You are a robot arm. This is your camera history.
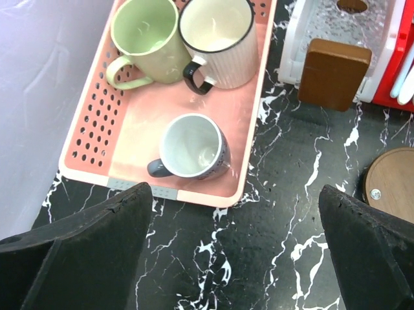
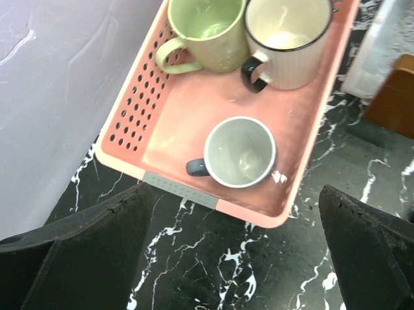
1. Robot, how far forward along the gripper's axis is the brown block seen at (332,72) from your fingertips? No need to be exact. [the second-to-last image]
161 mm more.
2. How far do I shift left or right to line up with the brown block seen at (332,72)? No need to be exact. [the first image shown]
My estimate is 96 mm right.
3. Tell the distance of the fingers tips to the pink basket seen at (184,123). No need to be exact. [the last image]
approx 238 mm
